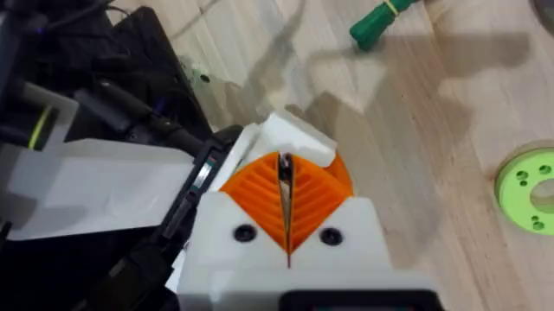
What distance is there between the spot at (209, 166) and the vegetable located at (381, 22)? (Unit: mm) No need to be exact.
227
From the camera, how far is the vegetable located at (381, 22)? (Unit: mm) No need to be exact.
315
Which one is more in the foreground, the spot at (43, 106) or the spot at (505, 152)?
spot at (43, 106)
whether the spot at (373, 90) is farther from the viewer than the spot at (209, 166)
Yep.
Seen from the camera, which is farther off, the spot at (466, 244) or the spot at (272, 141)?
spot at (466, 244)
From where this photo was taken, how far away is the spot at (376, 193)? (Unit: mm) No need to be exact.
384
What distance separates the spot at (466, 244) from the spot at (373, 90)? (Unit: mm) No need to be exact.
211
